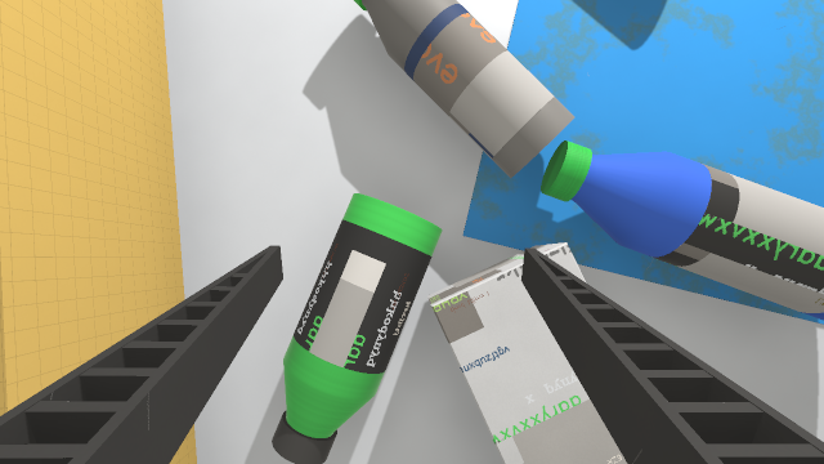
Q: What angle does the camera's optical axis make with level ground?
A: 86 degrees
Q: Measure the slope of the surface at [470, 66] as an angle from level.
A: 14 degrees
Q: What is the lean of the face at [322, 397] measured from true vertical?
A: 64 degrees
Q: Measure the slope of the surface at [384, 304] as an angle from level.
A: 30 degrees
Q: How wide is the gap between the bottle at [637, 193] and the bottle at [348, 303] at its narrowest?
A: 6 centimetres
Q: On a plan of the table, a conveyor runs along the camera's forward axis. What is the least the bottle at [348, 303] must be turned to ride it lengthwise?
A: 22 degrees
